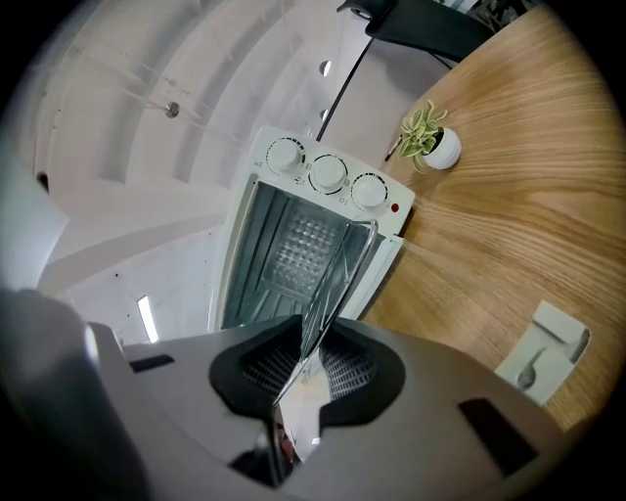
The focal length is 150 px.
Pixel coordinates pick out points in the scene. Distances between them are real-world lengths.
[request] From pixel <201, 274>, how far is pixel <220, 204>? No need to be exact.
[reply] about 2.85 m
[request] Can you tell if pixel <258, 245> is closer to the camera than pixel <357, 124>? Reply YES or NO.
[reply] YES
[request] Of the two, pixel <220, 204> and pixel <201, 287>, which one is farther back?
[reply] pixel <201, 287>
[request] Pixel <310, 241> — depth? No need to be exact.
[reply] about 0.46 m
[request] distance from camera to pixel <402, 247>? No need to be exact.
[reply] about 0.21 m
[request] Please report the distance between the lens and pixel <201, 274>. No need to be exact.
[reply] about 3.79 m
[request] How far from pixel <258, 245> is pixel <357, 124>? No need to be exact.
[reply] about 0.51 m
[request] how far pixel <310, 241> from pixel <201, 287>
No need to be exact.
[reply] about 5.05 m
